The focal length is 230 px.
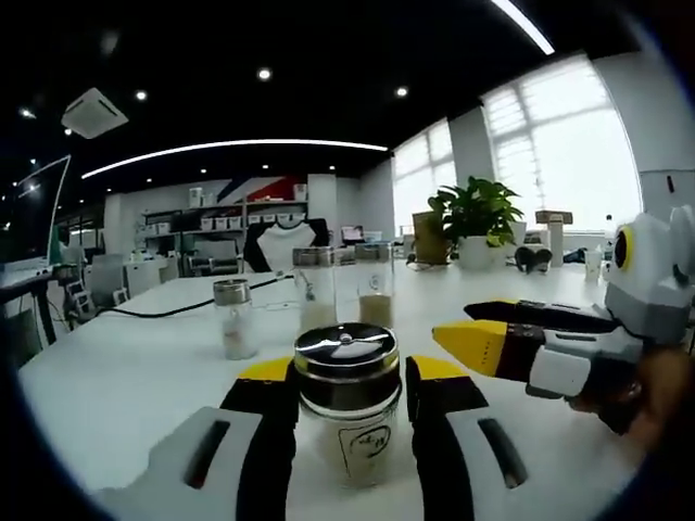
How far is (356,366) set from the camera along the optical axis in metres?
0.077

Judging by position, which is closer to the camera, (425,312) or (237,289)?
(237,289)

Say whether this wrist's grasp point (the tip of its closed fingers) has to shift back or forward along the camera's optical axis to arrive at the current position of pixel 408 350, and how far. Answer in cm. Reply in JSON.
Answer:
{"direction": "forward", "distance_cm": 12.6}

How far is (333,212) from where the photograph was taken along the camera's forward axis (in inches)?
206.69

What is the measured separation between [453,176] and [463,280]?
2717mm

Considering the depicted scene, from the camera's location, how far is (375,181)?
4941 mm

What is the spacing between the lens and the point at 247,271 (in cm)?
107.9

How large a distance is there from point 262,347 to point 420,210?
12.076 ft

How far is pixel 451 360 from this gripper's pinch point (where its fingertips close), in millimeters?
152

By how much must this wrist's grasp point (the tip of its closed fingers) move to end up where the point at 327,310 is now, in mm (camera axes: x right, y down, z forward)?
(-32, 17, 160)

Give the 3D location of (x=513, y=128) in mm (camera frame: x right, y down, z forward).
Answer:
(1746, -1428, 1765)

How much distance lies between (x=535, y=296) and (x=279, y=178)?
17.784 ft

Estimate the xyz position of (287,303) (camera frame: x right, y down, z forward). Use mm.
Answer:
(-147, 98, 474)

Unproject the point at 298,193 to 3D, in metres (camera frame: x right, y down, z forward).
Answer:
(-1.288, -1.457, 4.934)

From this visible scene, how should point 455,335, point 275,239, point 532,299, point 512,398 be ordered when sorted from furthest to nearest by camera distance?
point 275,239
point 532,299
point 512,398
point 455,335

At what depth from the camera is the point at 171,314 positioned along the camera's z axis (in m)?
0.327

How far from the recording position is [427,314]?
1.217 ft

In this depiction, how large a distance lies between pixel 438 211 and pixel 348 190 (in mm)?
4773

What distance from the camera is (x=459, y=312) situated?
14.26 inches

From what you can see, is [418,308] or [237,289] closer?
[237,289]

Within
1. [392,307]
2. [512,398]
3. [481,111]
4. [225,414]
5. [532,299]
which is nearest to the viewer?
[225,414]

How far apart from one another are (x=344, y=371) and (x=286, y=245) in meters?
1.137

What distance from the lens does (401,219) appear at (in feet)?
13.732

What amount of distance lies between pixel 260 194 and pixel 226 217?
943 mm

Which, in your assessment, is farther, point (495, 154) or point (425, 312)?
point (495, 154)

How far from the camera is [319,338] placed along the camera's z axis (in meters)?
0.097

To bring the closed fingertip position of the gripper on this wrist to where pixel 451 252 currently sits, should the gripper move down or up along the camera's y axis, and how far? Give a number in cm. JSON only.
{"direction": "up", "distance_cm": 7.8}
